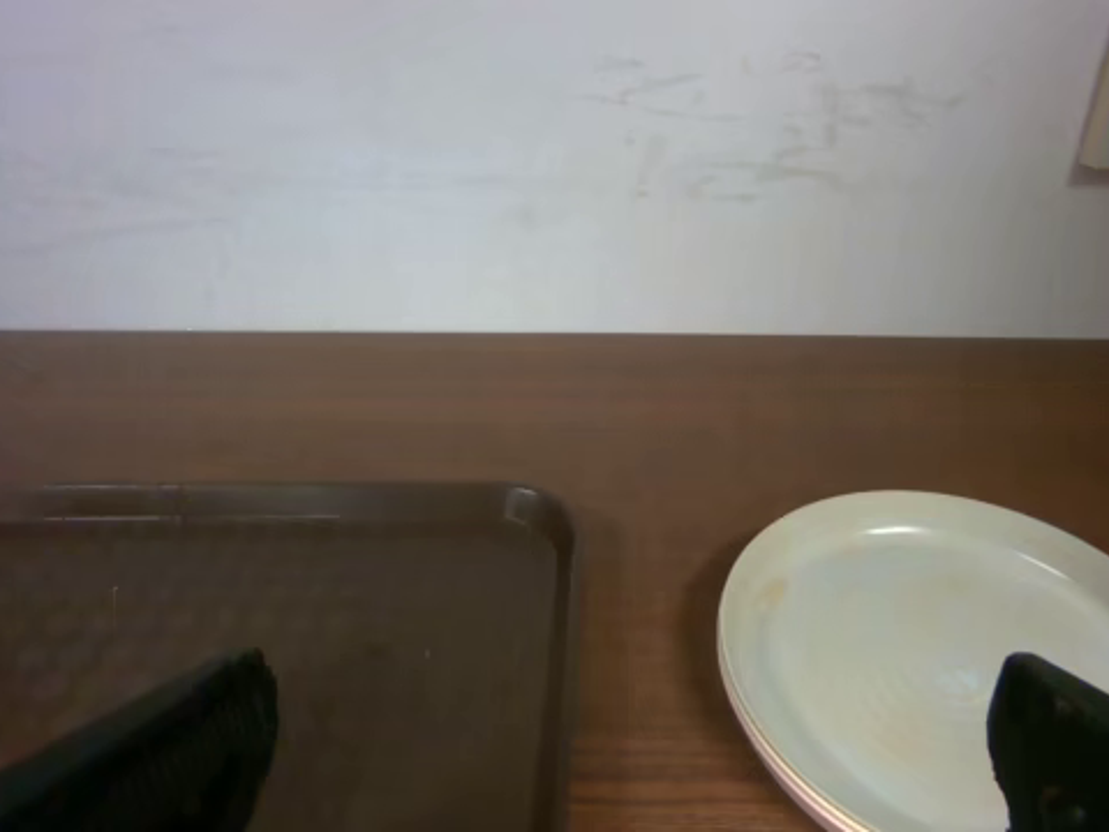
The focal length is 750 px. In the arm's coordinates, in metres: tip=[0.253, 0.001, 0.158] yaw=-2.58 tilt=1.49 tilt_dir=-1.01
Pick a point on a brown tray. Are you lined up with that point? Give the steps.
Brown tray: at (77, 588)
Where the gripper would land if it went straight down: below the picture
Offset right in the picture ≈ -0.262 m
Offset up in the picture ≈ 0.201 m
Picture right, in the arm's axes = (cos(yaw), sin(yaw)) = (cos(-2.58), sin(-2.58)) = (-0.846, -0.533)
Picture up, in the arm's axes = (-sin(yaw), cos(yaw)) = (0.533, -0.846)
Move = offset right · picture right + offset up · picture up = -0.262 · (-0.846, -0.533) + 0.201 · (0.533, -0.846) = (0.329, -0.030) m
New position = tip + move = (0.253, 0.001) + (0.329, -0.030) = (0.582, -0.029) m
Distance to move = √(0.329² + (-0.030)²) = 0.330 m
Lined up (within 0.02 m)? 0.330 ≥ 0.02, so no
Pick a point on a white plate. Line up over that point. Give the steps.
White plate: at (899, 585)
Where the gripper would land if it went straight down: below the picture
Offset right in the picture ≈ 0.127 m
Offset up in the picture ≈ 0.205 m
Picture right, in the arm's axes = (cos(yaw), sin(yaw)) = (cos(-2.58), sin(-2.58)) = (-0.846, -0.533)
Picture up, in the arm's axes = (-sin(yaw), cos(yaw)) = (0.533, -0.846)
Move = offset right · picture right + offset up · picture up = 0.127 · (-0.846, -0.533) + 0.205 · (0.533, -0.846) = (0.002, -0.241) m
New position = tip + move = (0.253, 0.001) + (0.002, -0.241) = (0.255, -0.240) m
Distance to move = √(0.002² + (-0.241)²) = 0.241 m
Already lined up (within 0.02 m)? 0.241 ≥ 0.02, so no
